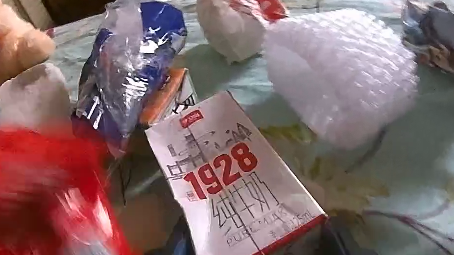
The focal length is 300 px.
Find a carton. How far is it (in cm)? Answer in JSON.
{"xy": [238, 186], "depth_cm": 11.1}
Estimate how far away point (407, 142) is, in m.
0.140
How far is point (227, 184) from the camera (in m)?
0.113
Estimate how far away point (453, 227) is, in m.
0.106
